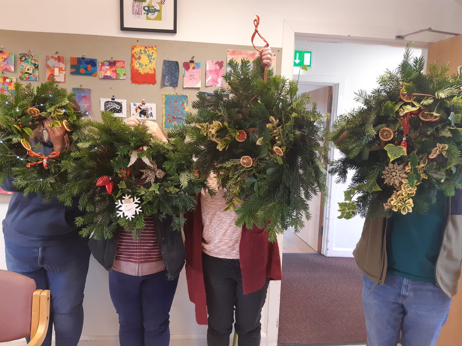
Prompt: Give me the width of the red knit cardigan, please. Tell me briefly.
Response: Maybe 0.45 m.

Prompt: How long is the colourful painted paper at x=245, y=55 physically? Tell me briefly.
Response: 0.31 m or so.

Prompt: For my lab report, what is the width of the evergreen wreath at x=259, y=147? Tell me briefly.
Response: About 0.63 m.

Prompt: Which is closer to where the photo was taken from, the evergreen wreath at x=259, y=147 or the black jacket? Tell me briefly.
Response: The closer one is the evergreen wreath.

